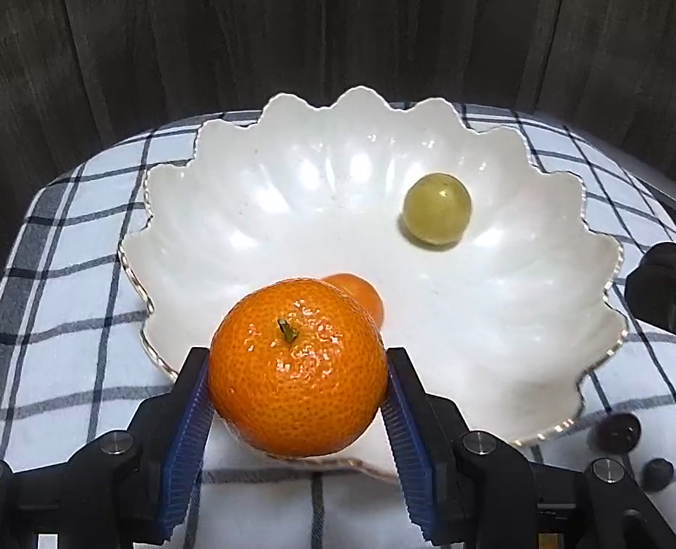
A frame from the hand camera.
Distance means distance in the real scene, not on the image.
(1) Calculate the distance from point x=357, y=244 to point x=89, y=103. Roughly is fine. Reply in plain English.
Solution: Taking depth into account, point x=357, y=244 and point x=89, y=103 are 15 inches apart.
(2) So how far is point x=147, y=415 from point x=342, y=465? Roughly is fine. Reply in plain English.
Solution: The distance of point x=147, y=415 from point x=342, y=465 is about 4 inches.
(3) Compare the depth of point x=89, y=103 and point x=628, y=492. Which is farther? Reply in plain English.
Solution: Given point x=89, y=103 and point x=628, y=492, the farther one from the lens is point x=89, y=103.
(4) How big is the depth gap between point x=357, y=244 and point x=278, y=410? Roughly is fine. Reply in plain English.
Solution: Point x=357, y=244 is farther from the camera than point x=278, y=410 by 8 inches.
